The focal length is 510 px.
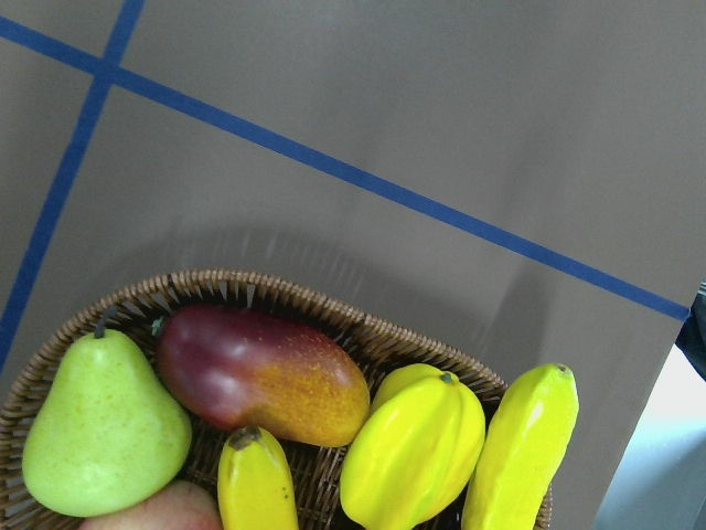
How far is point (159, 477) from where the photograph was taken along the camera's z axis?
0.246m

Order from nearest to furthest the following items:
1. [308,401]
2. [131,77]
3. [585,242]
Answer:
[308,401] < [131,77] < [585,242]

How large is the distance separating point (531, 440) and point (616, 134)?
209mm

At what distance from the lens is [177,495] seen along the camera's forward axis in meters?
0.253

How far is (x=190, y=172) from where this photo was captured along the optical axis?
301 millimetres

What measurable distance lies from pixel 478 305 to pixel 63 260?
10.11 inches

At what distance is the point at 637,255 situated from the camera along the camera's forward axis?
349mm

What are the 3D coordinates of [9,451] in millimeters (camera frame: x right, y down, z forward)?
(-176, 96, 259)

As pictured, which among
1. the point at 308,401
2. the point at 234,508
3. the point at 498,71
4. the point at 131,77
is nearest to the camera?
the point at 234,508

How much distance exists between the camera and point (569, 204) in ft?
1.109

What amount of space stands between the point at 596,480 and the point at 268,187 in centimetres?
31.0

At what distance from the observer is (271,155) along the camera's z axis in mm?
307

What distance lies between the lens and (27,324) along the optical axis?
29.8 cm

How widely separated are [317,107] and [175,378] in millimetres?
174

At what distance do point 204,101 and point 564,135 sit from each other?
227 millimetres

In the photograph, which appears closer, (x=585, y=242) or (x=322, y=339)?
(x=322, y=339)

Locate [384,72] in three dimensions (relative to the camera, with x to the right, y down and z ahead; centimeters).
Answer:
(1.9, -11.6, 31.0)

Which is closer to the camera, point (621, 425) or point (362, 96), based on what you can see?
point (362, 96)

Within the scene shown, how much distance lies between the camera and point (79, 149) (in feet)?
0.953

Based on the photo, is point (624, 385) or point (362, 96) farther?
point (624, 385)

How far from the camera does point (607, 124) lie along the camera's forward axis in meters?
0.335

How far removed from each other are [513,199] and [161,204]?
0.220 m

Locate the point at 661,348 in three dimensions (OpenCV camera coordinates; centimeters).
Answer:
(21.9, 6.1, 36.1)
